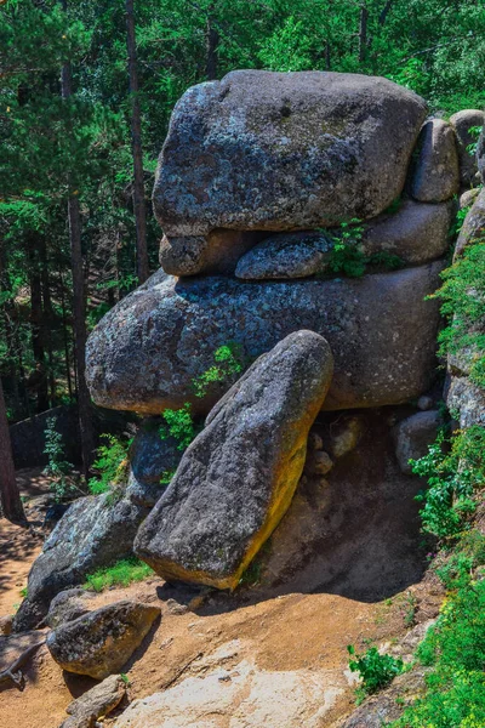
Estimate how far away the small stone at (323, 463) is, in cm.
1051.6
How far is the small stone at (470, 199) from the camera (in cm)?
1136.7
